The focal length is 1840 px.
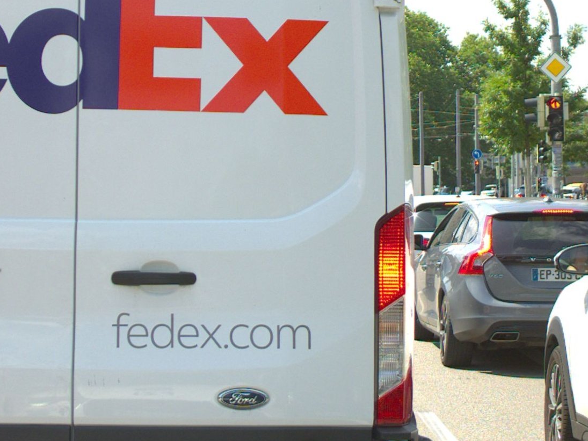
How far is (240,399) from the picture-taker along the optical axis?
16.8ft

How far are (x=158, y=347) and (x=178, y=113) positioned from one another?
0.66 metres

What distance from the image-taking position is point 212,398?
16.7 feet

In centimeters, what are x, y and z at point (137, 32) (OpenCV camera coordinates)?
(-44, -53, 518)

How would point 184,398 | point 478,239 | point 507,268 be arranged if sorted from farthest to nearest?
point 478,239
point 507,268
point 184,398

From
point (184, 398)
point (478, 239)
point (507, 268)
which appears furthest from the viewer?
point (478, 239)

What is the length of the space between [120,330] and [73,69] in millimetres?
751

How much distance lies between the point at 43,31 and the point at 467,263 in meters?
10.6

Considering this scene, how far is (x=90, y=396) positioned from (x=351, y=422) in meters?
0.74

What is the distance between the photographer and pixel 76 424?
5102 millimetres

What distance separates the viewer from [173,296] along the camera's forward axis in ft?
16.7

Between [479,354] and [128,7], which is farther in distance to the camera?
[479,354]

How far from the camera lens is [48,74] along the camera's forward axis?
514 cm

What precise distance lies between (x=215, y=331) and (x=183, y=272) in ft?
0.63

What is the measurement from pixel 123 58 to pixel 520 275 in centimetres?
1030

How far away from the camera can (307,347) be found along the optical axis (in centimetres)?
519

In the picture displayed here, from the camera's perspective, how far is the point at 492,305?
49.8ft

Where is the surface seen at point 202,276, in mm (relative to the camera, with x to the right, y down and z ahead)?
(-256, 156, 5125)

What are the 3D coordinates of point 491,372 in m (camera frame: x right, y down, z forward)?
(1.66, 1.28, 15.63)

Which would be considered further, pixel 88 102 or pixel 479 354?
pixel 479 354

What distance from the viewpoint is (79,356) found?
511cm

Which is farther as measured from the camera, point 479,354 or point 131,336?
point 479,354

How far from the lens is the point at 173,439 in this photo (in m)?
5.10
